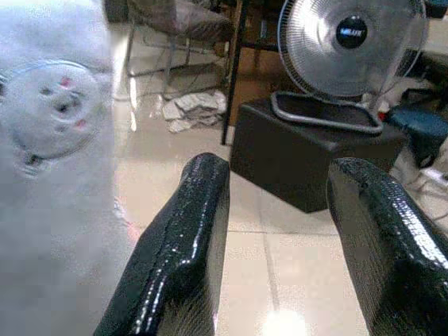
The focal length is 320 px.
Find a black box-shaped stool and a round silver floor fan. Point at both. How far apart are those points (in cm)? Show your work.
Black box-shaped stool: pixel (318, 150), depth ~ 96.5 cm
Round silver floor fan: pixel (352, 34), depth ~ 91.9 cm
Difference across the image ~ 34.5 cm
Depth difference = 96.5 - 91.9 = 4.6 cm
Distance = sqrt(difference across the image**2 + depth difference**2) = sqrt(34.5**2 + 4.6**2) = 34.8 cm
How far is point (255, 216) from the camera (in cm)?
105.1
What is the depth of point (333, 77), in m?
0.991
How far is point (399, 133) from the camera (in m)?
1.091
